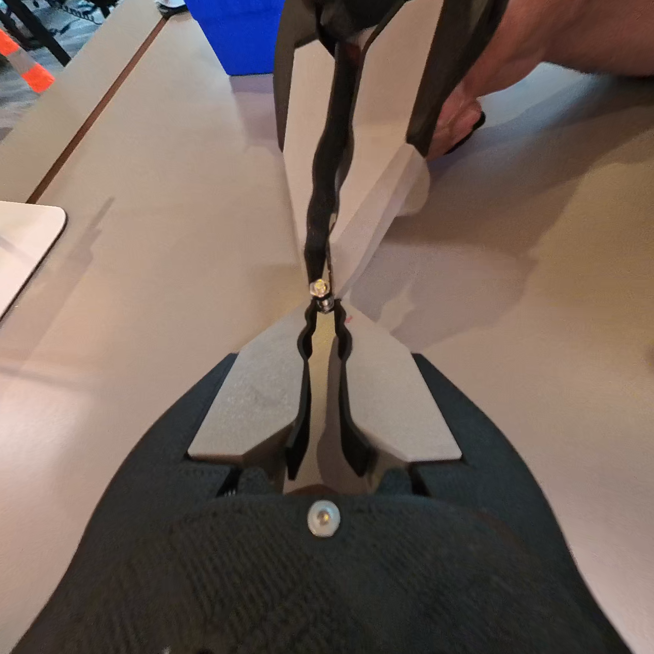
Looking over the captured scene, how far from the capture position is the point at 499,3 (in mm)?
80

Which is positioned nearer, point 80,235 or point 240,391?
point 240,391

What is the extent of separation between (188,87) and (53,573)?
1.552ft

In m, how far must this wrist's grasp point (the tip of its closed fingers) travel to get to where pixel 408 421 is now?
0.092

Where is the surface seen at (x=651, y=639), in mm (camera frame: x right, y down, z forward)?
(120, 116, 102)

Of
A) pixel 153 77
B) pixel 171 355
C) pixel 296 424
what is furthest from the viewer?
pixel 153 77

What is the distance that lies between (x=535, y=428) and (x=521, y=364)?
3.2 centimetres

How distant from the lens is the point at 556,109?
19.9 centimetres

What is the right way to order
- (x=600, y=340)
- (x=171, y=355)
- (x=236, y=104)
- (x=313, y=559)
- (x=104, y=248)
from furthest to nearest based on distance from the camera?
(x=236, y=104)
(x=104, y=248)
(x=171, y=355)
(x=600, y=340)
(x=313, y=559)

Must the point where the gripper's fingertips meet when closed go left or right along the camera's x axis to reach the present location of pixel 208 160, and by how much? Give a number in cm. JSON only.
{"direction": "left", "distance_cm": 11.7}

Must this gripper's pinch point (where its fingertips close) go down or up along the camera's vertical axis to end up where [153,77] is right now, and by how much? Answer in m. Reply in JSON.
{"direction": "up", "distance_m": 0.320}

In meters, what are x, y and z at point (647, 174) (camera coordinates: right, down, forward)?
(0.194, -0.093, 0.166)

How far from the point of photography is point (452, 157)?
205 mm

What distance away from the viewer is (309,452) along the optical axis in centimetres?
15.3

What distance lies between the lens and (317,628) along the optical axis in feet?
0.126

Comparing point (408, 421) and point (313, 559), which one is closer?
point (313, 559)

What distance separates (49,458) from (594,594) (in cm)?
31.1

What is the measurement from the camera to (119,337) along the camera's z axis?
21.6 cm

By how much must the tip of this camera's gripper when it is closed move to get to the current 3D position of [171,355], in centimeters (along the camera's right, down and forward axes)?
(-11.2, 3.5, 4.6)

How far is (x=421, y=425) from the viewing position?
71mm

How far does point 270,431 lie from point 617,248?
21.0cm

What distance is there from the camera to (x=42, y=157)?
0.357 m

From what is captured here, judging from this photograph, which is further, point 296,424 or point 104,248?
point 104,248

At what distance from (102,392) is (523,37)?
320mm

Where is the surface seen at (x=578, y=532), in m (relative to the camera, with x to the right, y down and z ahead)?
(0.107, 0.087, 0.117)

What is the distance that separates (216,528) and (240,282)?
181 mm

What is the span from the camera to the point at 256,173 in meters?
0.250
